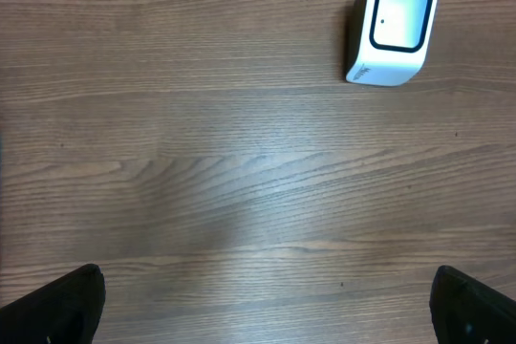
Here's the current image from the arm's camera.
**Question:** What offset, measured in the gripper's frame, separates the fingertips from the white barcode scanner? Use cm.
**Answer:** right: 15.5 cm, up: 6.9 cm and forward: 34.7 cm

